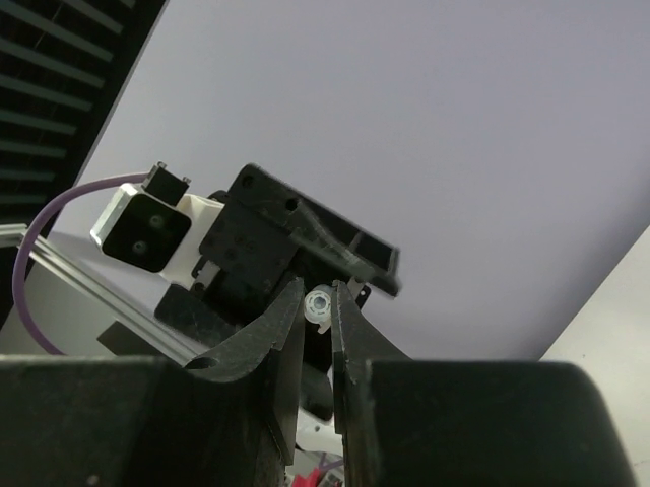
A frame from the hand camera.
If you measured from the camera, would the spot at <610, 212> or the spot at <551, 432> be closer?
The spot at <551, 432>.
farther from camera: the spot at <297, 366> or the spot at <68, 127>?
The spot at <68, 127>.
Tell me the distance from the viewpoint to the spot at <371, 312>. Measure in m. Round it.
0.71 meters.
